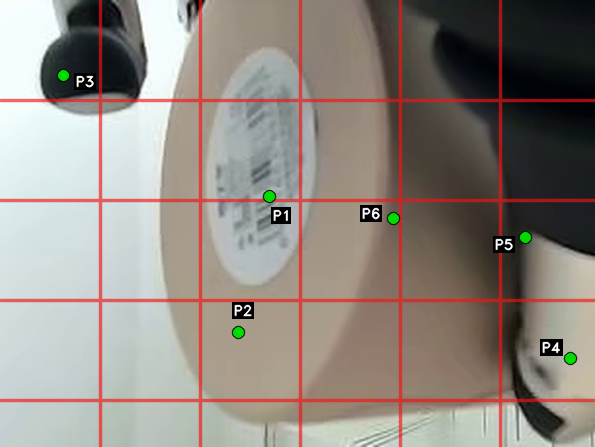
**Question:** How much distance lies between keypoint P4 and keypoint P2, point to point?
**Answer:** Straight line: 5.3 centimetres.

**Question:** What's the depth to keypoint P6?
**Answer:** Approximately 7.7 centimetres.

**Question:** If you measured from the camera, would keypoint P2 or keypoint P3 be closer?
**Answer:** Pretty sure it's keypoint P2.

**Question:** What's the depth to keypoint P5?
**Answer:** Looks like 7.4 centimetres.

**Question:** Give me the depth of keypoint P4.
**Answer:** About 8.2 centimetres.

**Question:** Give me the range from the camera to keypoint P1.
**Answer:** The depth is 9.7 centimetres.

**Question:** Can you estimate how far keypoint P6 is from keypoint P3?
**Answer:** About 9.1 centimetres.

